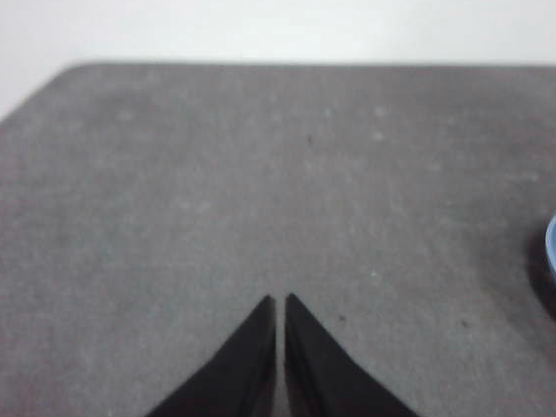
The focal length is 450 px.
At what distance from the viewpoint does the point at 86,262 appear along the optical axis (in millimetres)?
310

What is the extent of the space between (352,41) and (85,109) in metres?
0.39

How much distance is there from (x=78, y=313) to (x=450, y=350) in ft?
0.71

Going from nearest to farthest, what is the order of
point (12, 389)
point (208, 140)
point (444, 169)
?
point (12, 389) < point (444, 169) < point (208, 140)

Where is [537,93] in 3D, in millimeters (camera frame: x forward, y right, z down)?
(605, 350, -155)

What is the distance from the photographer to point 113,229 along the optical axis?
13.42 inches

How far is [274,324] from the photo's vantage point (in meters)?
0.11

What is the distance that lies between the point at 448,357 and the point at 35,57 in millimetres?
696

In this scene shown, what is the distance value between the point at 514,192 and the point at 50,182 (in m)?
0.41

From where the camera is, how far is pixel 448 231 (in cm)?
34.7

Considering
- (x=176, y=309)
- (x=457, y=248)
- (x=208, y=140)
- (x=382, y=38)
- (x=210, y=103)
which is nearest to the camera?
(x=176, y=309)

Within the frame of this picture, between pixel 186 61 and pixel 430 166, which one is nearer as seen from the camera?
pixel 430 166

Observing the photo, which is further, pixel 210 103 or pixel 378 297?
pixel 210 103

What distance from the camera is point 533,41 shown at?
68.6 cm

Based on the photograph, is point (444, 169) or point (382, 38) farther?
point (382, 38)

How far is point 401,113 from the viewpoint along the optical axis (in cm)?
53.9

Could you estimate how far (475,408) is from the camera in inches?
8.92

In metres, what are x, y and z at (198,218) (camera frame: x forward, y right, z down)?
(0.354, -0.062, 0.008)

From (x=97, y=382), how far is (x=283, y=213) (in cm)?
18.2

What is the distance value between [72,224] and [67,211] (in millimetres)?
20

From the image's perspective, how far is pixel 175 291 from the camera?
0.948 feet

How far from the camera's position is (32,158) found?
42.9 centimetres

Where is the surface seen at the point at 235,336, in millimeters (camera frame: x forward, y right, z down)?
(98, -9, 28)
